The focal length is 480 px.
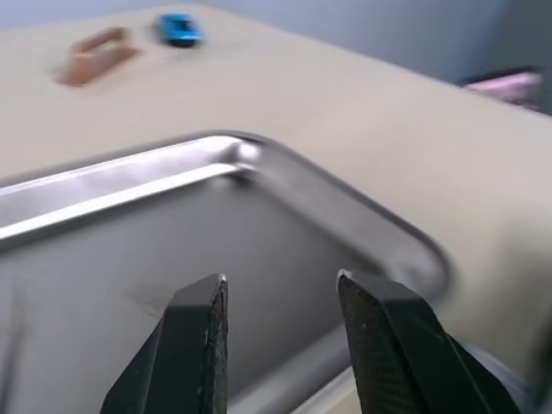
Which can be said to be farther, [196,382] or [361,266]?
[361,266]

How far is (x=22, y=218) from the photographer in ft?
0.911

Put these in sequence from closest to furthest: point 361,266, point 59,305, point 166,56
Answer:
point 59,305
point 361,266
point 166,56

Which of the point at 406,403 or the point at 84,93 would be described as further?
the point at 84,93

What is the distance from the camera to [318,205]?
0.347m

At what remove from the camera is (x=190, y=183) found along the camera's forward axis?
13.98 inches

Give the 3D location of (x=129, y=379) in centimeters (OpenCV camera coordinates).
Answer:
(-2.1, 2.4, 6.5)

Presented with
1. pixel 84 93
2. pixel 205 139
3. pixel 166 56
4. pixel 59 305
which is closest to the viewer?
pixel 59 305

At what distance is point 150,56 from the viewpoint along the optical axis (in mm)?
601

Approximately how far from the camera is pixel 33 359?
205 millimetres

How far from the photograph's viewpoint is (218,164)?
1.226ft

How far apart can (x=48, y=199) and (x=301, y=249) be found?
0.163m

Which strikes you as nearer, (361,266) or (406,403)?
(406,403)

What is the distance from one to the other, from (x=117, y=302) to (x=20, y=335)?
4.9 cm

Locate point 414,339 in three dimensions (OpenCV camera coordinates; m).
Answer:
(0.020, 0.019, 0.070)

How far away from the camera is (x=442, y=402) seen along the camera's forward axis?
0.062m

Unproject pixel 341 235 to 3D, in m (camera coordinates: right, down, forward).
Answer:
(0.043, 0.020, 0.327)

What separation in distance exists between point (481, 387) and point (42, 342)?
0.207 metres

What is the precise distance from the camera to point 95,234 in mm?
287

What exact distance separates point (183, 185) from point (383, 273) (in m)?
0.155

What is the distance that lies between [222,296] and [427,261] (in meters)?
0.223

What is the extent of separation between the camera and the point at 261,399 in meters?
0.205
